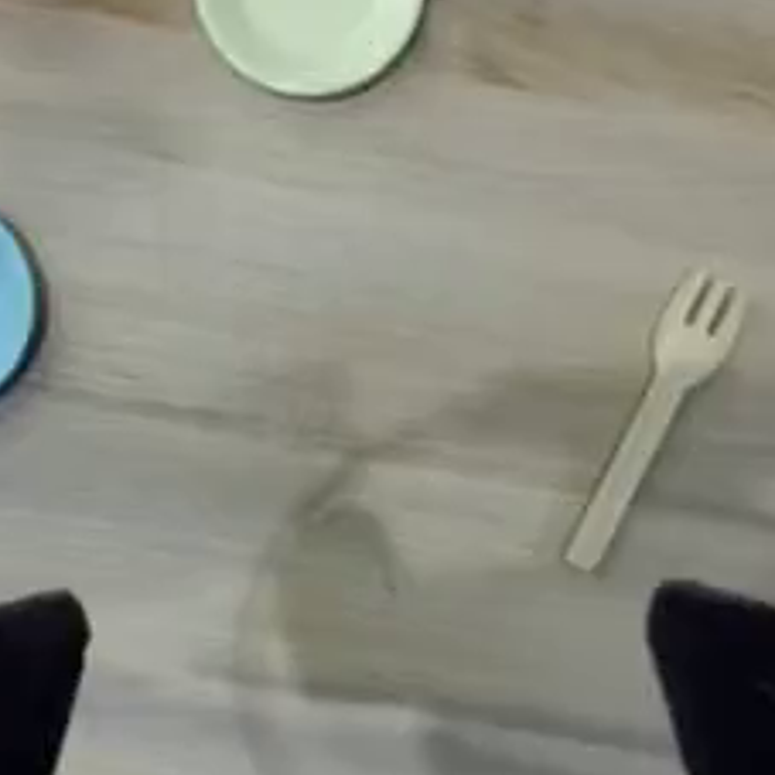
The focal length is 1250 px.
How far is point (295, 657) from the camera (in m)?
0.454
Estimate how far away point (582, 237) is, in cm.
44.0
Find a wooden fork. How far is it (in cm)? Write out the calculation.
Position in the image: (650, 421)
Edge pixels: (577, 569), (722, 279)
Apparent span = √((722 − 577)² + (569 − 279)²) = 324 px
Physical span ≈ 11.4 cm
Depth = focal length × physical span / apparent span = 1250 × 11.4 / 324 = 44.0 cm
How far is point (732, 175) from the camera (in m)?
0.437
